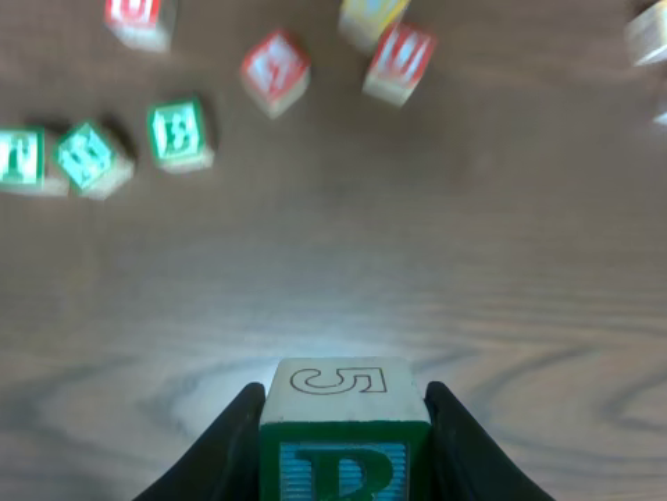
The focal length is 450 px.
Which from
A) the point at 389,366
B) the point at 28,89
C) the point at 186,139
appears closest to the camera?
the point at 389,366

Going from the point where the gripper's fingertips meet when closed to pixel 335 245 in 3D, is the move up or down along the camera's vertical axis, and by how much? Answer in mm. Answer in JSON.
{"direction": "up", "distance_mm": 37}

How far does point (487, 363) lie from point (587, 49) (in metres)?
0.227

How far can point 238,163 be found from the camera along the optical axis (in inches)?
11.61

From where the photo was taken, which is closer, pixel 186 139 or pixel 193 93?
pixel 186 139

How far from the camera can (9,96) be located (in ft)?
0.944

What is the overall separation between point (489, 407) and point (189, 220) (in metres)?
0.236

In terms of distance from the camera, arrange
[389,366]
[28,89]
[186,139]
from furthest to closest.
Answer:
[28,89] > [186,139] > [389,366]

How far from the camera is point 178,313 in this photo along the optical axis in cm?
29.3

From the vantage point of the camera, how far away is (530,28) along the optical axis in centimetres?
30.5

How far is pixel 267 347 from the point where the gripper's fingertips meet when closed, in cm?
20.8

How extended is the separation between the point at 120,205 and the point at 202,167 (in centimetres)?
5.8

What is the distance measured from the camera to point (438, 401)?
0.084m

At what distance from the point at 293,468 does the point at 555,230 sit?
28.5 cm

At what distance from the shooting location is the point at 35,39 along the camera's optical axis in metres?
0.288

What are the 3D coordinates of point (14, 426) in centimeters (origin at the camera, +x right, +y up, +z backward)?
(-20.5, -11.3, -28.8)

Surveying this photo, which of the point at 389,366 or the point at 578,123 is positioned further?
the point at 578,123

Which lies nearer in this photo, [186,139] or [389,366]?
[389,366]

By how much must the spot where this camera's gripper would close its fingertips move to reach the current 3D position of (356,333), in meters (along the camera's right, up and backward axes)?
(0.016, -0.021, -0.204)

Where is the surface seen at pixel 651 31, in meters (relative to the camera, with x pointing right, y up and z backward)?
(0.209, 0.144, -0.293)

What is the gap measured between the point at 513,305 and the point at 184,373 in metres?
0.224

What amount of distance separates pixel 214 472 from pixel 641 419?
349 millimetres

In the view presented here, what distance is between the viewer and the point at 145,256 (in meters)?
0.292

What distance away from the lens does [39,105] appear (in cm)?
28.9

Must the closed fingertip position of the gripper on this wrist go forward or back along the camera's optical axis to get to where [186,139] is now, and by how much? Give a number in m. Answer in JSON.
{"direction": "forward", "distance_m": 0.168}

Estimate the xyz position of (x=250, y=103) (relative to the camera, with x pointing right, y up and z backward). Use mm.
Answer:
(-54, 96, -295)

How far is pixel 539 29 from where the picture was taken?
306mm
